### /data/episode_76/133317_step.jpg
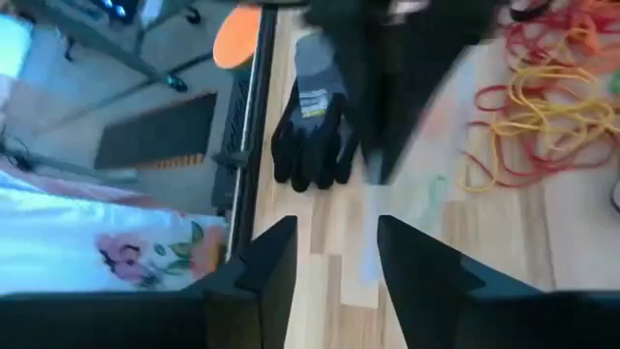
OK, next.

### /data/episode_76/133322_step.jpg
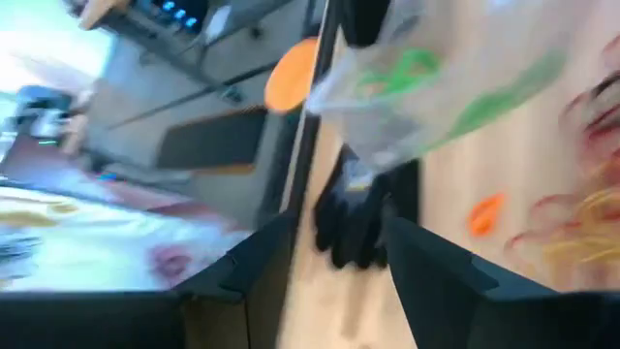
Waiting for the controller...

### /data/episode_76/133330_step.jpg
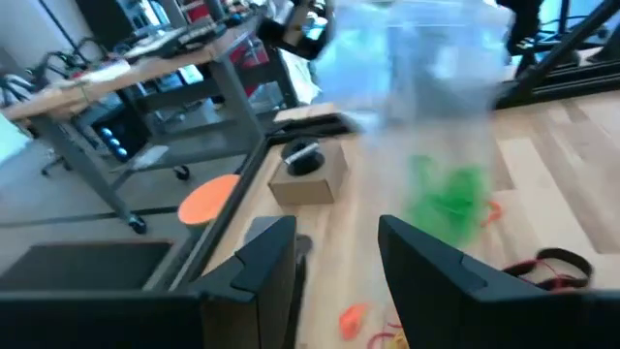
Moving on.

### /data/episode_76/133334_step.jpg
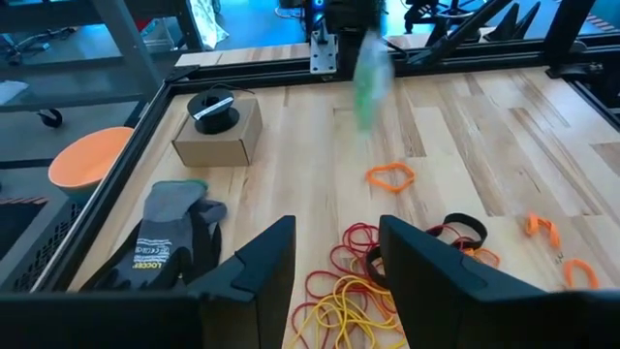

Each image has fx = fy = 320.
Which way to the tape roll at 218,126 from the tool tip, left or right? left
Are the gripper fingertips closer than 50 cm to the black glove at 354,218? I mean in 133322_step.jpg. Yes.
